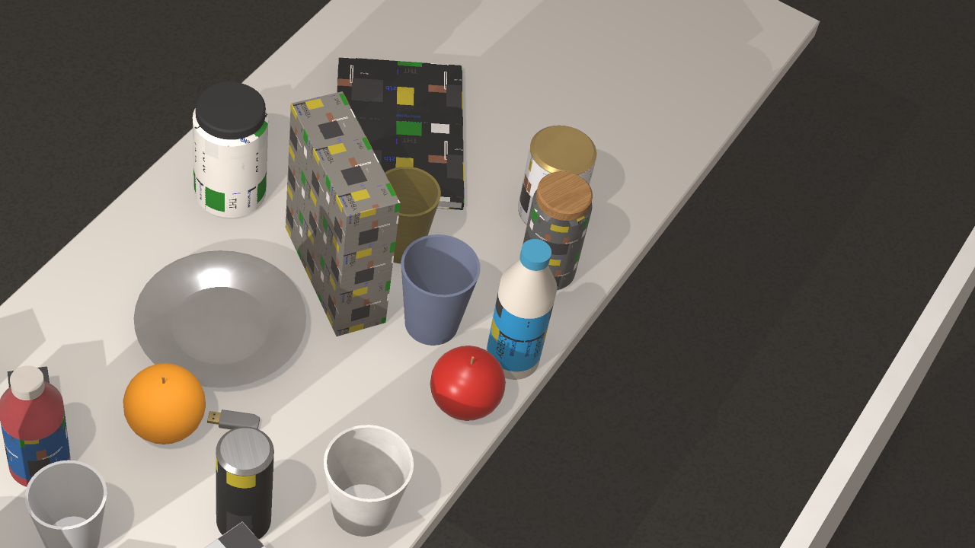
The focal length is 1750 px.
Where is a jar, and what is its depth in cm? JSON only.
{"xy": [561, 221], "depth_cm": 183.0}
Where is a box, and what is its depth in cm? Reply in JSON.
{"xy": [340, 212], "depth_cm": 171.3}
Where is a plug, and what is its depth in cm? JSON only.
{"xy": [233, 419], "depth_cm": 176.4}
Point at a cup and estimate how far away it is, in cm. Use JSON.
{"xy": [67, 504], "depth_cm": 166.7}
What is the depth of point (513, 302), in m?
1.748
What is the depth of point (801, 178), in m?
2.947
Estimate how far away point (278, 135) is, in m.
2.019
